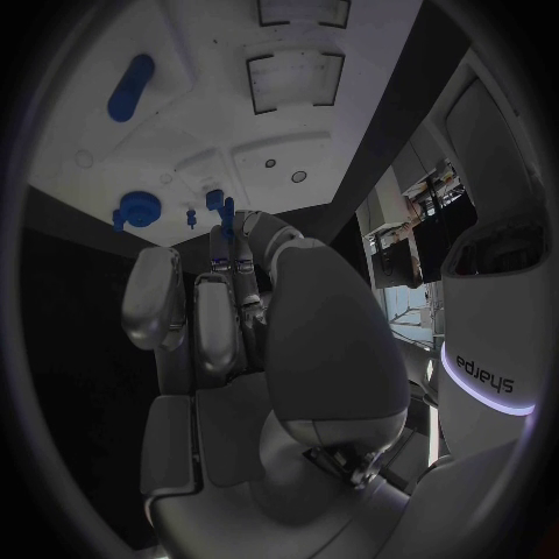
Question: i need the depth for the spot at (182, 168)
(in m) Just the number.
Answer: 0.137

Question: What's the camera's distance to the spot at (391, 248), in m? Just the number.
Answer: 1.318

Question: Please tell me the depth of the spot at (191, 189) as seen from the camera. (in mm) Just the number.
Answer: 169

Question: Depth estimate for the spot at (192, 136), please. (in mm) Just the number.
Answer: 112

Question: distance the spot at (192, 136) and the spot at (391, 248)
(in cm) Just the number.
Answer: 174.1

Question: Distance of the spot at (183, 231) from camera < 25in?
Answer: yep

